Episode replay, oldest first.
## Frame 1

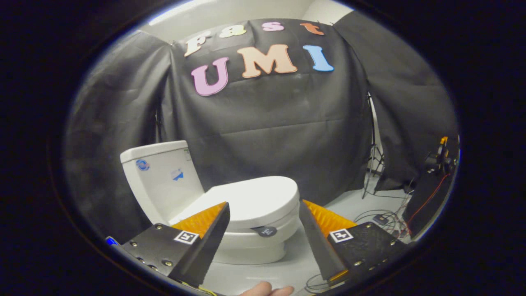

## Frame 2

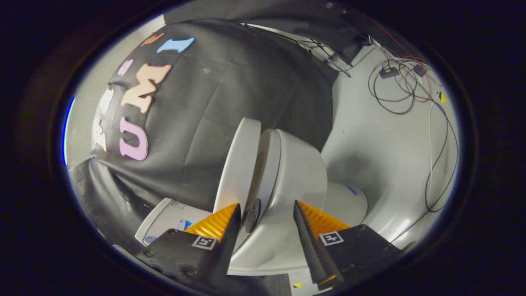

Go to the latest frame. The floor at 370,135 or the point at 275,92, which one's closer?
the floor at 370,135

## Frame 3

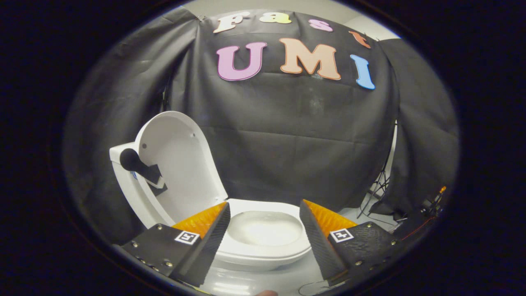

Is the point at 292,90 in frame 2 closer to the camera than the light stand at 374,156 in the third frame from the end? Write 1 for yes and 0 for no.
1

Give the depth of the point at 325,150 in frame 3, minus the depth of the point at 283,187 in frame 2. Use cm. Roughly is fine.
53cm

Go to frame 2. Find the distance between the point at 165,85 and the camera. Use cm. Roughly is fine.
53cm

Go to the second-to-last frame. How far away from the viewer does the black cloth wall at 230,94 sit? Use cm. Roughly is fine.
61cm

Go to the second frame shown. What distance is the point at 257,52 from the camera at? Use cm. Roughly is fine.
54cm

